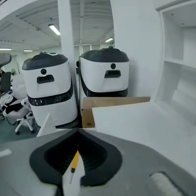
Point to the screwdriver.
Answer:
[74, 163]

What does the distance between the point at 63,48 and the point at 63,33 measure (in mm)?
276

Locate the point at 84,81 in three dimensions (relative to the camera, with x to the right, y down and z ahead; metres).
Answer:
(-0.131, -0.171, 0.746)

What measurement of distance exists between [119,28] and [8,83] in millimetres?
2090

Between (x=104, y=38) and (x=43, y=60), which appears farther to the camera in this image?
(x=104, y=38)

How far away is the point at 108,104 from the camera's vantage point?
54.6cm

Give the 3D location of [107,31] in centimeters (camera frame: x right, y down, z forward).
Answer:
(72.4, -349.8, 327.1)

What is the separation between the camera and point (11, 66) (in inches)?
118.64

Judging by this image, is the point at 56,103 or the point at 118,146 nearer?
the point at 118,146

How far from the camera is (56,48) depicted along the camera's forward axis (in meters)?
4.173

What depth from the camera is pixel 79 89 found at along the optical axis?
1.022m

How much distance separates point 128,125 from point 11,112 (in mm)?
1327

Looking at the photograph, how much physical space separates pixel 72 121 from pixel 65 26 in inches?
59.87

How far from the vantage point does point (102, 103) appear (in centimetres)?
55.3

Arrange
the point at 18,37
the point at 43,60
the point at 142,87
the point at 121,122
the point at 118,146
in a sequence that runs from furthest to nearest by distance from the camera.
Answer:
1. the point at 18,37
2. the point at 142,87
3. the point at 43,60
4. the point at 121,122
5. the point at 118,146

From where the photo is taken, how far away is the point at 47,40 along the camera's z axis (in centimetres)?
297.4

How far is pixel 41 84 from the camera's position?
56.2cm

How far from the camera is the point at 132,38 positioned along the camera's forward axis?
2.479 feet
